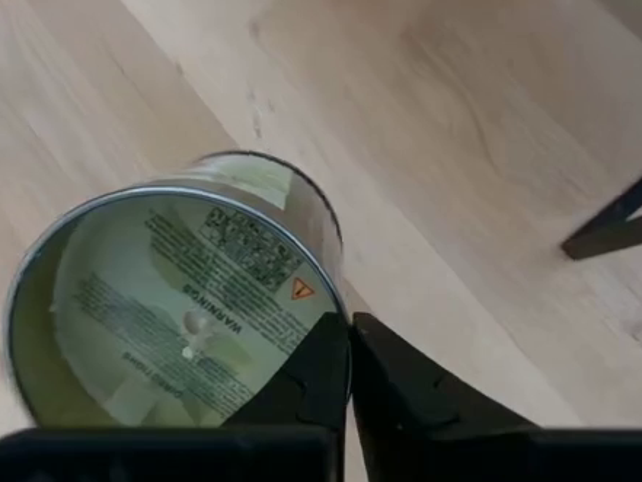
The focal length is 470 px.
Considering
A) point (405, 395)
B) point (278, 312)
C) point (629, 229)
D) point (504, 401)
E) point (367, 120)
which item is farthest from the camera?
point (367, 120)

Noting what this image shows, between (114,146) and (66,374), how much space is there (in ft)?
0.661

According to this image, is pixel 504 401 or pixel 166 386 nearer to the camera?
pixel 166 386

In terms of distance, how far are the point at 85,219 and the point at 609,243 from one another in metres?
0.202

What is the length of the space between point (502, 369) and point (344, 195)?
12.3 centimetres

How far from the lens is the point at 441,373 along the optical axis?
74 millimetres

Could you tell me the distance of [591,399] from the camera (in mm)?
241

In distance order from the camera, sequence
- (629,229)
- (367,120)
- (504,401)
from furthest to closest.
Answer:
(367,120), (504,401), (629,229)

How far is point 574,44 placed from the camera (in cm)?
26.5

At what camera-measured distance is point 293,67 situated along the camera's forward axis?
27.7cm

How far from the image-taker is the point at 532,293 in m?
0.250

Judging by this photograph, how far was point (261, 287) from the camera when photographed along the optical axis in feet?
0.391

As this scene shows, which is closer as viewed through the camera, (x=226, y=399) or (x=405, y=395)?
(x=405, y=395)

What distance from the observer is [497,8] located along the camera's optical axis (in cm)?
27.1

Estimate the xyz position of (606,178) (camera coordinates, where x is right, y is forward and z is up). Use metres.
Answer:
(0.149, 0.254, 0.033)

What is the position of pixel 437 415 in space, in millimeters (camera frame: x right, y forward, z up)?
(15, 61, -23)

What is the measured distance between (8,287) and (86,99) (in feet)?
0.409

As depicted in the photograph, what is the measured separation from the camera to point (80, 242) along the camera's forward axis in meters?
0.108

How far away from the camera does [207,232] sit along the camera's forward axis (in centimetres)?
11.6

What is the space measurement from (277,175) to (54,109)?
22.5 cm

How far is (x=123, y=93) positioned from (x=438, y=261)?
0.212 metres

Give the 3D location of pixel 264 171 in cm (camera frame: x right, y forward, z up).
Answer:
(-1.6, 13.4, 2.0)

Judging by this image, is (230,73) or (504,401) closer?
(504,401)
